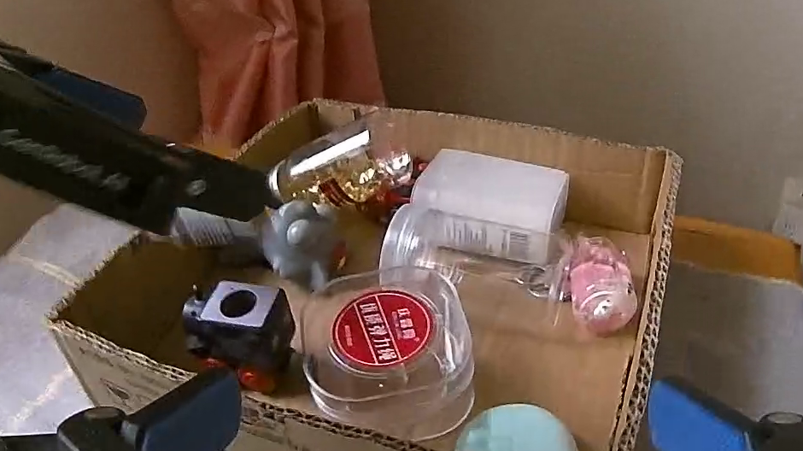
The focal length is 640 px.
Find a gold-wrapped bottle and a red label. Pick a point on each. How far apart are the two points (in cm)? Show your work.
Gold-wrapped bottle: at (342, 162), depth ≈ 36.4 cm
Red label: at (388, 354), depth ≈ 26.4 cm
Gap across the image ≈ 9.8 cm
Depth gap = 36.4 − 26.4 = 10.0 cm
Total distance = √(gap across the image² + depth gap²) = √(9.8² + 10.0²) = 14.0 cm
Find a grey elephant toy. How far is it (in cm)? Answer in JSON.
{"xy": [299, 242], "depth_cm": 33.4}
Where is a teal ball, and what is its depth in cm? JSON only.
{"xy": [518, 446], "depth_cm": 24.0}
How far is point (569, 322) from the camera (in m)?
0.331
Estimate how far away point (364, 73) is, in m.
0.824
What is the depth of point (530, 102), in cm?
96.4
